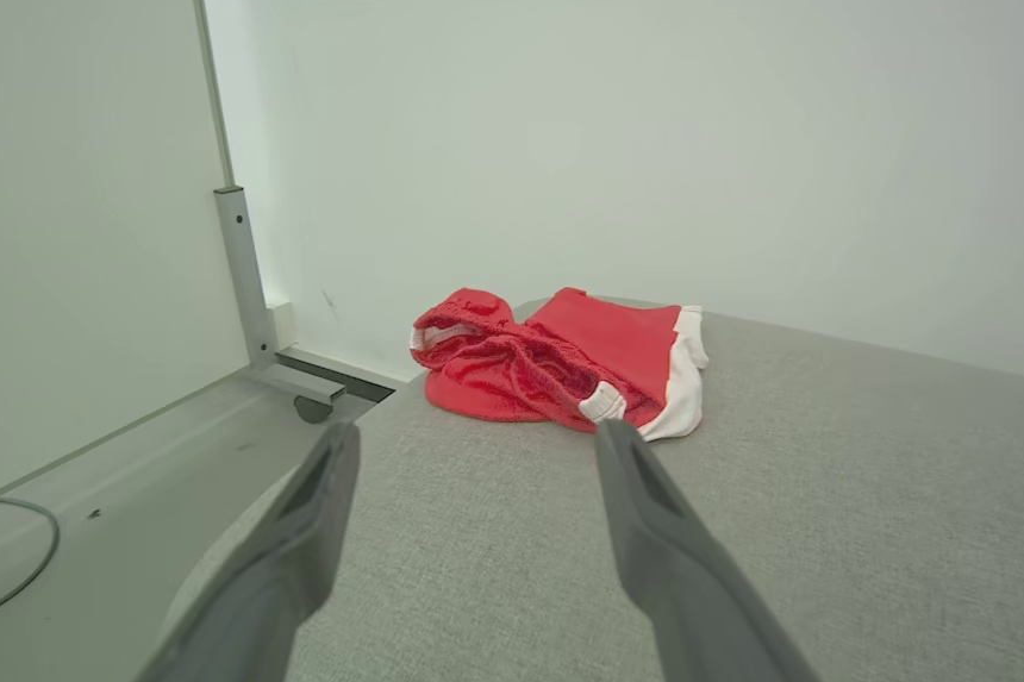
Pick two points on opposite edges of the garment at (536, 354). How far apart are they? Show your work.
True span ≈ 20.4 cm
Edge pixels: (412, 339), (701, 374)
Span in the image = √((701 - 412)² + (374 - 339)²) = 291 px
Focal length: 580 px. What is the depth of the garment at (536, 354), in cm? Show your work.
Distance = focal length × true span / span in the image = 580 × 20.4 / 291 = 40.7 cm
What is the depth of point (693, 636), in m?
0.070
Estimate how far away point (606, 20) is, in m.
0.618
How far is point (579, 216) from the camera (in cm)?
72.1
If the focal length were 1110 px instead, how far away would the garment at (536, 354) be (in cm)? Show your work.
Distance = focal length × true span / span in the image = 1110 × 20.4 / 291 = 77.8 cm
